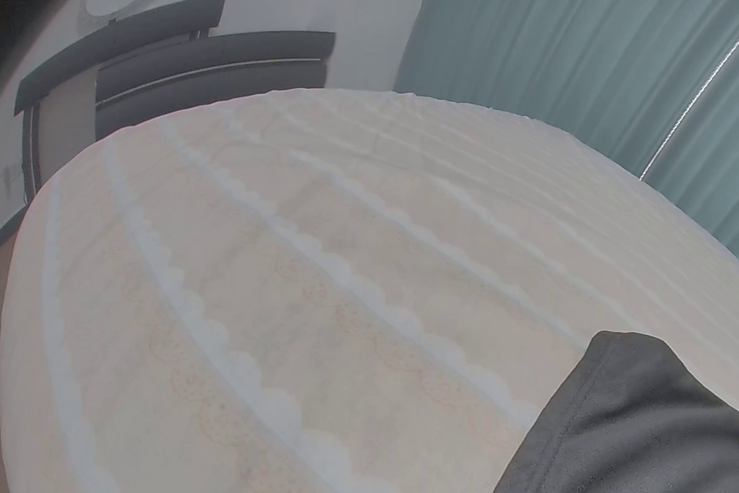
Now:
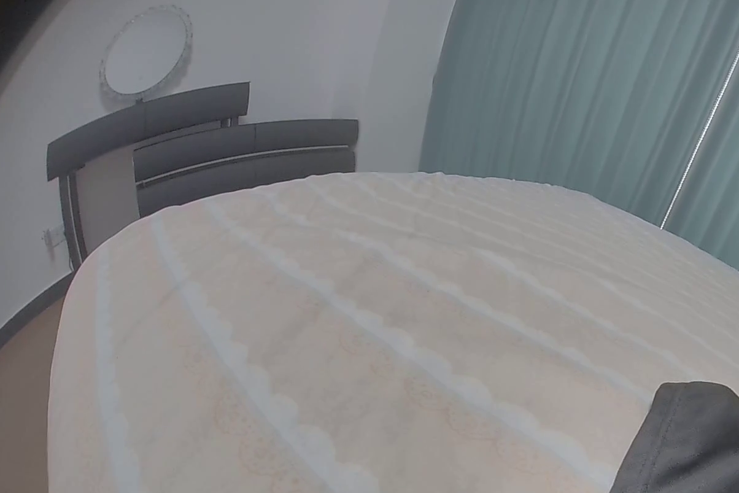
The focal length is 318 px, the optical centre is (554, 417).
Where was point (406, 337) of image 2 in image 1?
[344, 264]
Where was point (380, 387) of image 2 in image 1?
[311, 313]
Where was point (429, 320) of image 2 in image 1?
[370, 247]
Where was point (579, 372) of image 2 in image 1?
[517, 312]
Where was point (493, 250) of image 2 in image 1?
[450, 180]
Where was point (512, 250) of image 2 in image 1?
[471, 182]
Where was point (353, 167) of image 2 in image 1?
[321, 83]
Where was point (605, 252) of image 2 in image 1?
[571, 194]
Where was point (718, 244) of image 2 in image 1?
[695, 205]
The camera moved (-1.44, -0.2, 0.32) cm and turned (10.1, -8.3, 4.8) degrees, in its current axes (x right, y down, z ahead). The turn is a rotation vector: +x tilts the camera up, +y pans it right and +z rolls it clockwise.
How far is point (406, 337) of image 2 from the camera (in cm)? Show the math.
In image 1: (344, 264)
Lens distortion: too large to triangulate
Depth by eye: about 17.7 cm
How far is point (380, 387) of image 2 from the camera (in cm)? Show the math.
In image 1: (311, 313)
Lens distortion: too large to triangulate
Depth by eye: about 14.6 cm
